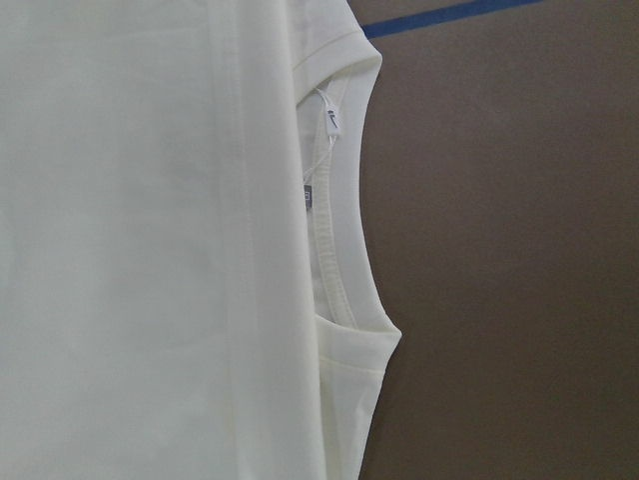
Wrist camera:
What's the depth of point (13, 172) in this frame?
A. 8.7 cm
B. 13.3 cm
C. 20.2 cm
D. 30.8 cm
D
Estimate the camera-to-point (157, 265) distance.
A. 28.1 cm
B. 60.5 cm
A
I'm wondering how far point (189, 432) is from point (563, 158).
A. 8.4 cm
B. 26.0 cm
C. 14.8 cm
B
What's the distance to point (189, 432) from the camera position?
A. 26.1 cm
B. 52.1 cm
A
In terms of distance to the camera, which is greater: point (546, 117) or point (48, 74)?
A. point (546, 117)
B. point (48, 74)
B
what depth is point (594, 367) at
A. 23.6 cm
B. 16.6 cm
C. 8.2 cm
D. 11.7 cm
A
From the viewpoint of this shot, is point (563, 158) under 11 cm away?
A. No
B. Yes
A
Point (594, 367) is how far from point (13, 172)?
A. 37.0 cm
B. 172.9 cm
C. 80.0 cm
A
